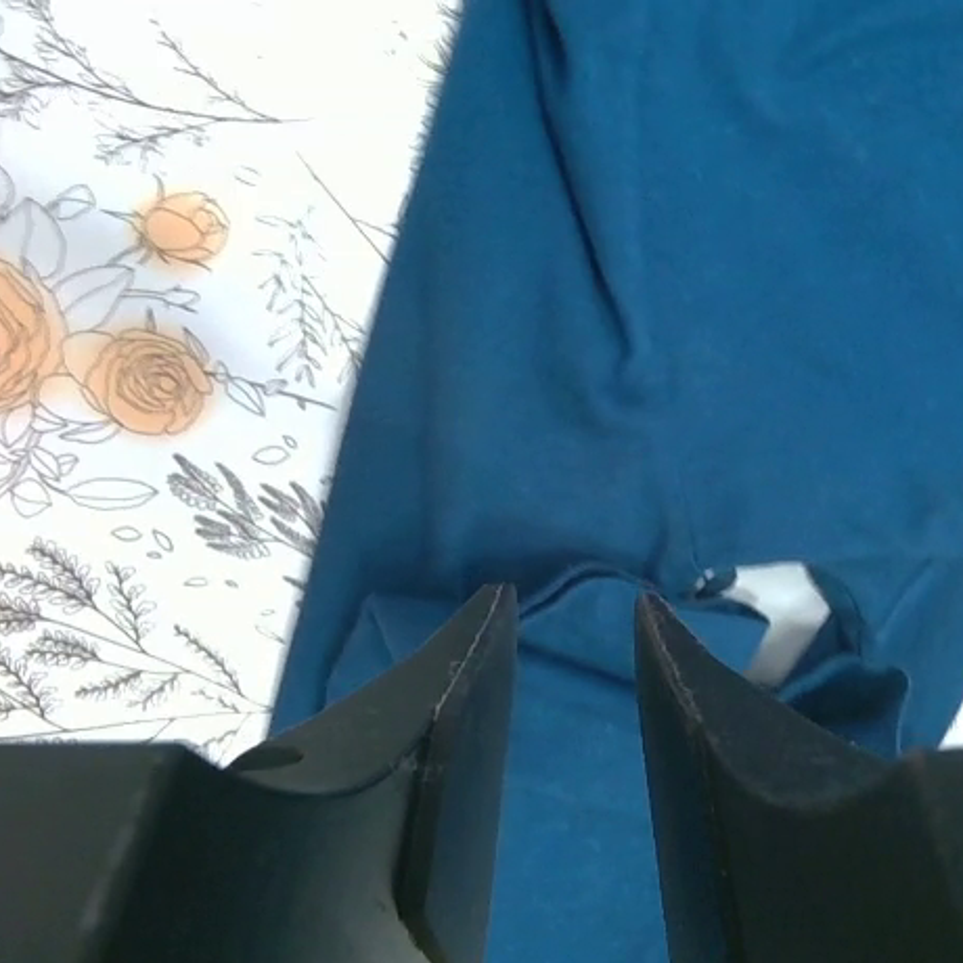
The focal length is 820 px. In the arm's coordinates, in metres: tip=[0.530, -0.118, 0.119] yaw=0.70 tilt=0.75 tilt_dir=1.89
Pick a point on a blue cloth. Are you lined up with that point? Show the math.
Blue cloth: at (767, 281)
Where the gripper would land if it went straight down: (469, 515)
Gap right in the image ≈ 0.089 m
Gap up in the image ≈ 0.066 m
Image right, in the arm's axes = (cos(yaw), sin(yaw)) = (cos(0.70), sin(0.70)) = (0.765, 0.644)
Image up, in the arm's axes = (-sin(yaw), cos(yaw)) = (-0.644, 0.765)
Move = gap right × image right + gap up × image up = 0.089 × (0.765, 0.644) + 0.066 × (-0.644, 0.765) = (0.026, 0.108) m
Goal = tip + move = (0.530, -0.118) + (0.026, 0.108) = (0.556, -0.010) m
Distance to move = √(0.026² + 0.108²) = 0.111 m
Lined up (within 0.02 m)? 0.111 ≥ 0.02, so no
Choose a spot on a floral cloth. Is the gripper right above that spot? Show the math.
Floral cloth: at (162, 204)
Where the gripper would land if it went straight down: (469, 515)
Gap right in the image ≈ -0.074 m
Gap up in the image ≈ 0.081 m
Image right, in the arm's axes = (cos(yaw), sin(yaw)) = (cos(0.70), sin(0.70)) = (0.765, 0.644)
Image up, in the arm's axes = (-sin(yaw), cos(yaw)) = (-0.644, 0.765)
Move = gap right × image right + gap up × image up = -0.074 × (0.765, 0.644) + 0.081 × (-0.644, 0.765) = (-0.109, 0.014) m
Goal = tip + move = (0.530, -0.118) + (-0.109, 0.014) = (0.421, -0.104) m
Distance to move = √((-0.109)² + 0.014²) = 0.110 m
Lined up (within 0.02 m)? 0.110 ≥ 0.02, so no
